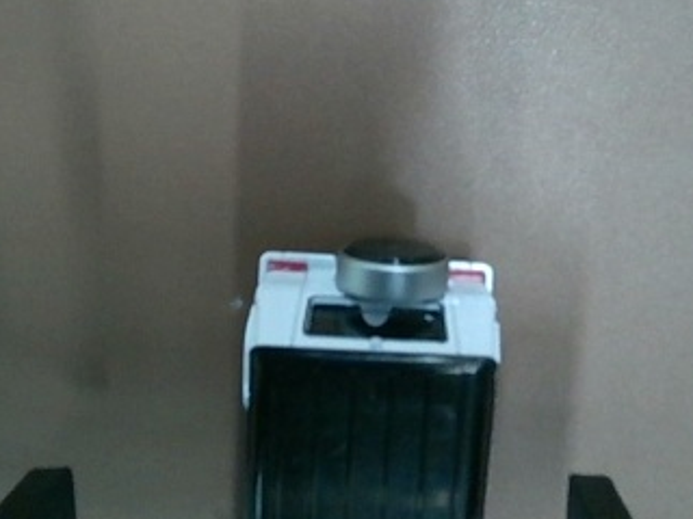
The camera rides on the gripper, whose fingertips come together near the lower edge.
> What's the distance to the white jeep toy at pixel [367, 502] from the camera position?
roughly 0.150 meters
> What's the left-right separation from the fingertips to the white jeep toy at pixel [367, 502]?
right 0.008 meters
